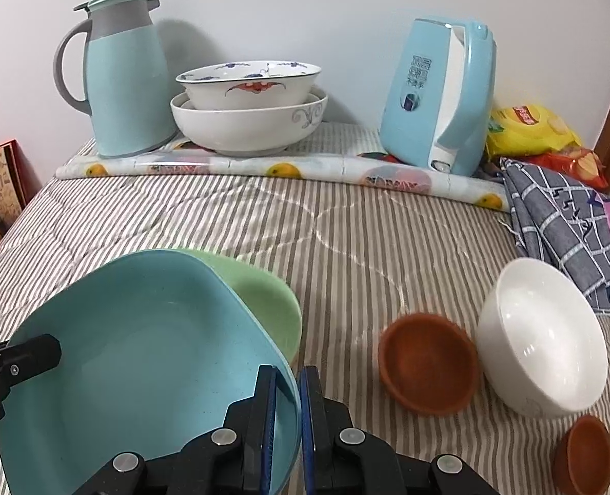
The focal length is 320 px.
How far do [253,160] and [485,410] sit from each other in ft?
1.061

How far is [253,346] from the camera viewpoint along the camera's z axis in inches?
5.07

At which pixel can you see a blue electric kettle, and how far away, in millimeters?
(440,95), 308 millimeters

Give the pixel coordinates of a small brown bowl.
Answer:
[587, 458]

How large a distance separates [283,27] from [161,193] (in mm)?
306

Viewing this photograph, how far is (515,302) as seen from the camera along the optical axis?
204mm

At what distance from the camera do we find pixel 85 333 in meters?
0.139

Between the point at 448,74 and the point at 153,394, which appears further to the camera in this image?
the point at 448,74

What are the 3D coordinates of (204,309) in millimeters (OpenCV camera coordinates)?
(-49, 30, 147)

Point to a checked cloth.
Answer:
(579,243)

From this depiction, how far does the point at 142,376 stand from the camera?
0.437 ft

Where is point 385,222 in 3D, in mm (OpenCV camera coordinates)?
(79, -26, 308)

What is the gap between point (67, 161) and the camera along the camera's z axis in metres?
0.390

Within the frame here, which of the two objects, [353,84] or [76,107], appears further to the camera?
[353,84]

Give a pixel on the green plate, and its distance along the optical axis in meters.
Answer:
(266, 300), 0.183 meters

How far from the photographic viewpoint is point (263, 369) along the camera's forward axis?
0.352 ft

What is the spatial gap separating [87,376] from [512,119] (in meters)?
0.572

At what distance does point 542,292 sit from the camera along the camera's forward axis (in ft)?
0.666

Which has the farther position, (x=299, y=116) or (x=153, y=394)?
(x=299, y=116)

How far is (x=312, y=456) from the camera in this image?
67 millimetres

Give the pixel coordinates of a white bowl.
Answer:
[543,335]

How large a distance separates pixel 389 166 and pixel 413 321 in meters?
0.198

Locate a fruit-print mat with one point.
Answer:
(281, 169)
